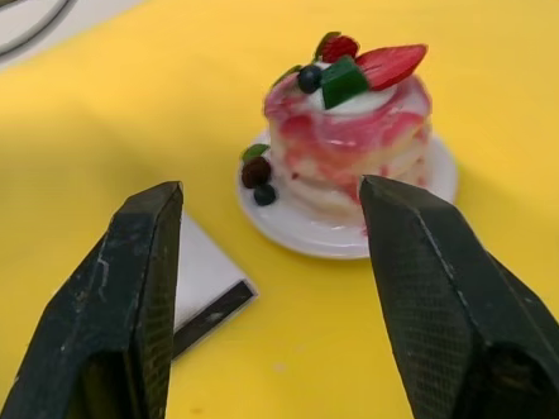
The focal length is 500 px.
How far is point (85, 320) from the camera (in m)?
0.06
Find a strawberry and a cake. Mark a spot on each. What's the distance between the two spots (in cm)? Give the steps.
Strawberry: at (386, 65), depth ≈ 23.8 cm
Cake: at (347, 113), depth ≈ 23.2 cm
Difference in the image plane ≈ 3.2 cm
Depth difference = 23.8 - 23.2 = 0.6 cm
Total distance = √(difference in the image plane² + depth difference²) = √(3.2² + 0.6²) = 3.3 cm
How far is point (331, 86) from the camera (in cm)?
23.4
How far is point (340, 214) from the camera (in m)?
0.25
